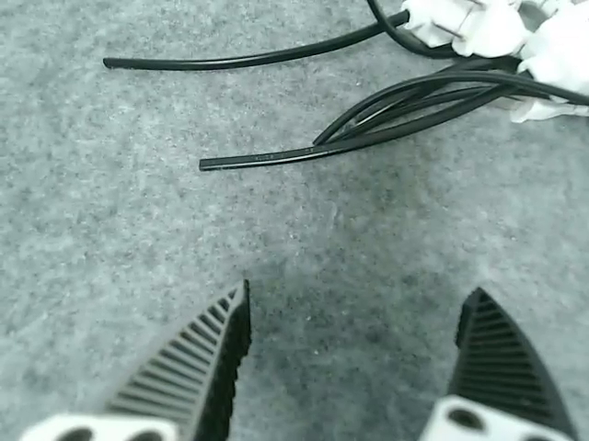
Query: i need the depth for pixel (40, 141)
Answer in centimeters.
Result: 14.6cm
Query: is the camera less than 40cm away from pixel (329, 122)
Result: Yes
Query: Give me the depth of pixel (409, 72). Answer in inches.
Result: 6.1in
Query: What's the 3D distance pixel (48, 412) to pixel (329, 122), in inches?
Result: 5.1in
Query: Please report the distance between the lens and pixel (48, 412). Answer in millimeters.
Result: 127mm
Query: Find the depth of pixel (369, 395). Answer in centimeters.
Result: 13.0cm
